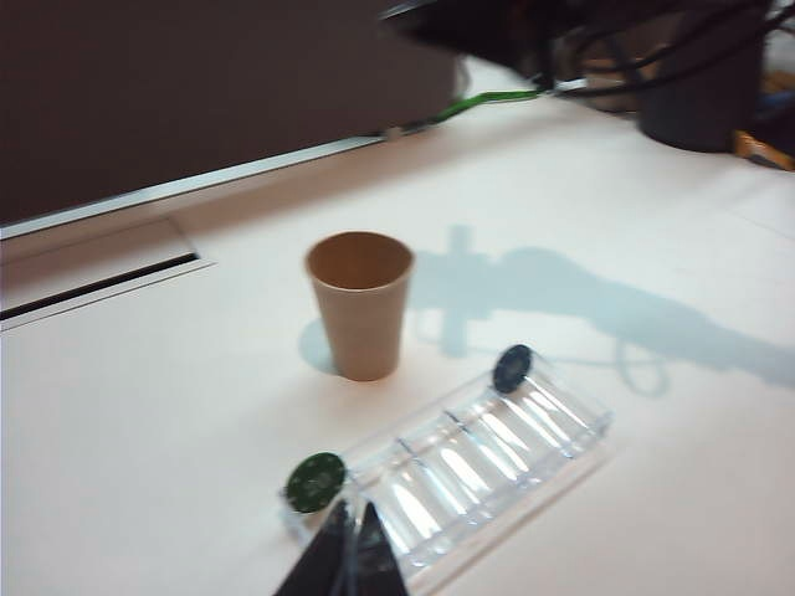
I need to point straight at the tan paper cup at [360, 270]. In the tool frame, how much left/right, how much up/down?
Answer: Move 0.03 m to the left and 0.11 m down.
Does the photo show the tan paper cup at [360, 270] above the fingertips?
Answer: Yes.
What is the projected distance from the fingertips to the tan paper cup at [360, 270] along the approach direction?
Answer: About 0.31 m along the axis.
